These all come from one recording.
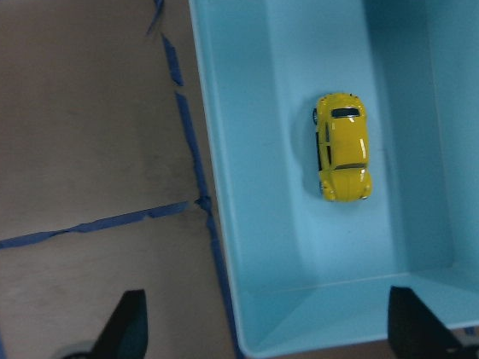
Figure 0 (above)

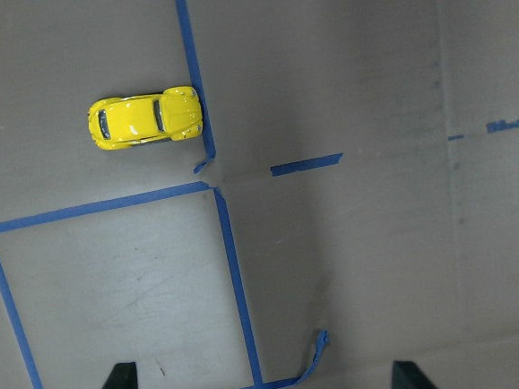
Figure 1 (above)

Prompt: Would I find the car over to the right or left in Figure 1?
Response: Left

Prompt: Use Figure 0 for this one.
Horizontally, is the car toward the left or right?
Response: Right

